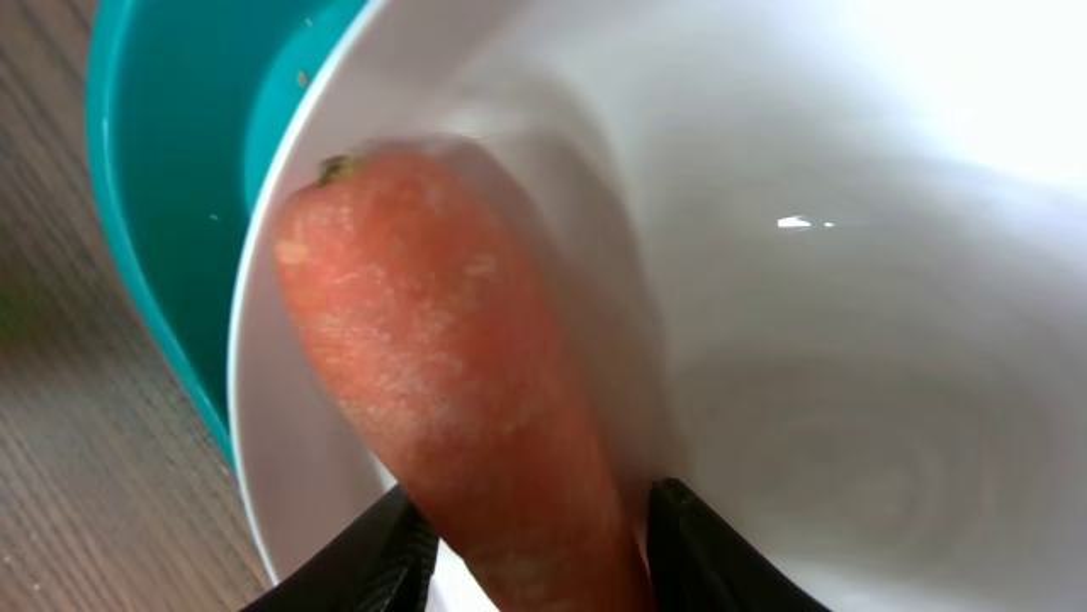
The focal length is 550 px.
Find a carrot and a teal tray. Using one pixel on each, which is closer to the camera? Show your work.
Carrot: pixel (420, 308), depth: about 5.9 cm
Teal tray: pixel (206, 65), depth: about 8.8 cm
Comparison: 5.9 < 8.8
Answer: carrot
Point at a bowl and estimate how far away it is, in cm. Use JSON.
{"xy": [812, 272], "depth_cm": 8.2}
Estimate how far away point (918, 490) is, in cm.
9.0
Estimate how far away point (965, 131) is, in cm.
7.1
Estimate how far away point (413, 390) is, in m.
0.06
